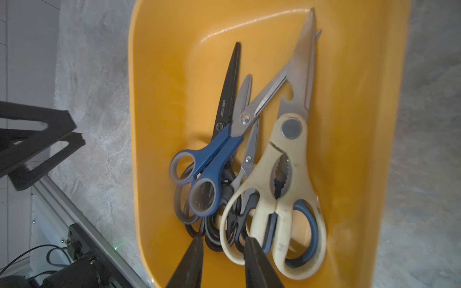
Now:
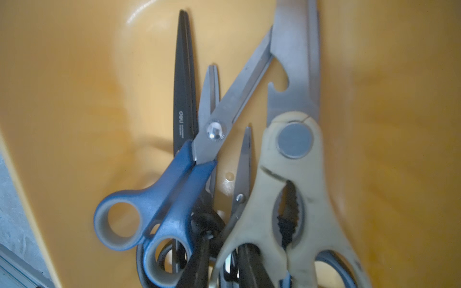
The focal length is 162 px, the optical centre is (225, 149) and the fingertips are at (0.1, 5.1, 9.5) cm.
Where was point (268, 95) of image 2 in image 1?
[280, 101]
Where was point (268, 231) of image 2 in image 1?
[267, 181]
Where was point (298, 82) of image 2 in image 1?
[298, 97]
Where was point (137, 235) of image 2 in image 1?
[190, 176]
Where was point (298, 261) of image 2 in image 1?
[282, 203]
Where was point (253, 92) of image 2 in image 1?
[271, 98]
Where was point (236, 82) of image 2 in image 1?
[261, 92]
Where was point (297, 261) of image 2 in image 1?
[281, 204]
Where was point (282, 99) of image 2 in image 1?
[288, 105]
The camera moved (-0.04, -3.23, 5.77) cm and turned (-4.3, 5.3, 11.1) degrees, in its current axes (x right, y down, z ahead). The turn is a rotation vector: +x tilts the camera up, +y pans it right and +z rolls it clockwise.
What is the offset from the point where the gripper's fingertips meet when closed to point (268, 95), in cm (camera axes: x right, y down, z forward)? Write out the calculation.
Match in image 1: (280, 101)
Lens distortion: small, but non-square pixels can throw off triangulation
Estimated depth ~ 8.1 cm
Right of the camera ~ 2.2 cm
Down from the camera ~ -2.5 cm
Offset = (right, down, depth) - fingertips = (2.2, -2.5, 8.1) - (0.1, 5.1, 9.5) = (2.1, -7.6, -1.4) cm
Would the fingertips close on that exact spot? no
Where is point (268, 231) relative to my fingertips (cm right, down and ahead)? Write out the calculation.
Match in image 1: (267, 181)
Lens distortion: small
Corrected for the turn = (267, 181) rotated by (4.3, -5.3, -11.1) degrees = (255, 161)
Disparity in y = 161 - 231 = -70 px
Pixels from centre = 161 - 149 = 12 px
Depth = (focal length * move down - pixels from centre * move ahead) / disparity = (162 * (-3.23) - 12 * 5.77) / (-70) = (-523.26 - 69.24) / (-70) = -592.5 / (-70) = 8.5 cm
Right of the camera ~ 2.3 cm
Down from the camera ~ 4.0 cm
Offset = (right, down, depth) - fingertips = (2.3, 4.0, 8.5) - (0.1, 5.1, 9.5) = (2.2, -1.1, -1.0) cm
Would the fingertips close on that exact spot? maybe
